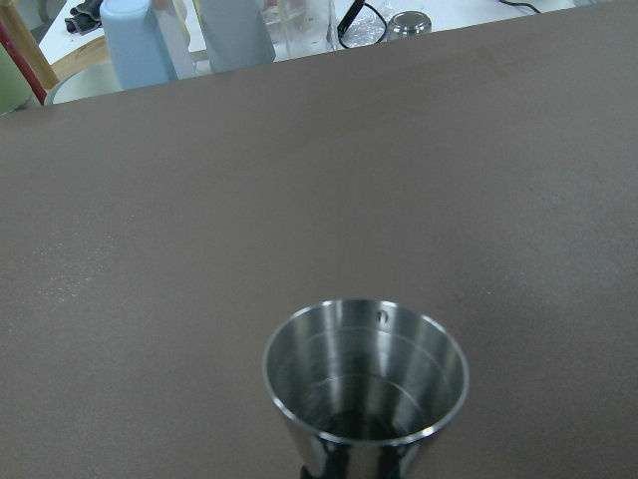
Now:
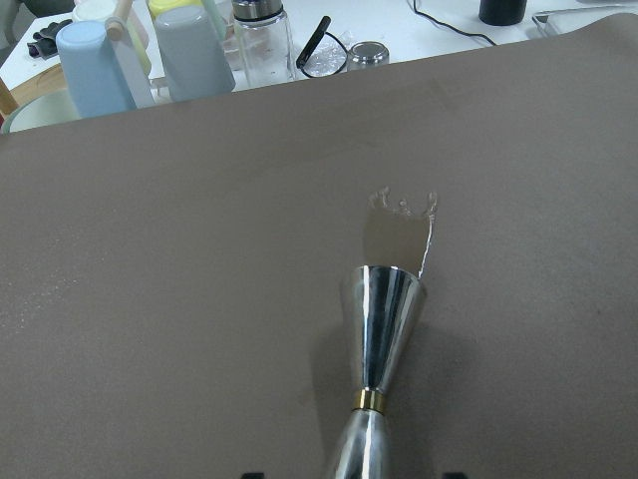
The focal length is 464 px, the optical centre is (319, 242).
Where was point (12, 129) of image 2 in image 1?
[54, 101]
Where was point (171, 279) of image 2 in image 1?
[222, 246]
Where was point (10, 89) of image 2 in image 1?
[50, 64]
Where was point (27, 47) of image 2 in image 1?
[64, 23]
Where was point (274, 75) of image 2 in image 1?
[315, 45]
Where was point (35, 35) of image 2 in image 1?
[72, 10]
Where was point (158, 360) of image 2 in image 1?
[211, 324]
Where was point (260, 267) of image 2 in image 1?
[310, 235]
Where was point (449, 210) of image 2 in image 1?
[502, 179]
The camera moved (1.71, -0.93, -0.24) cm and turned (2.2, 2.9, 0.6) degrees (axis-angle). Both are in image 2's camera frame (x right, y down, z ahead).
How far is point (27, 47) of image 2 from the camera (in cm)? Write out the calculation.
Match in image 1: (64, 23)
Lens distortion: small
Corrected for the turn = (64, 23) rotated by (-2.2, -2.9, -0.6) degrees = (35, 41)
Parallax in x = 35 − 27 = 8 px, too small to triangulate
Depth by eye ≈ 87.9 cm
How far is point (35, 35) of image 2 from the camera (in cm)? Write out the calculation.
Match in image 1: (72, 10)
Lens distortion: small
Corrected for the turn = (72, 10) rotated by (-2.2, -2.9, -0.6) degrees = (44, 28)
Parallax in x = 44 − 35 = 9 px, too small to triangulate
Depth by eye ≈ 84.8 cm
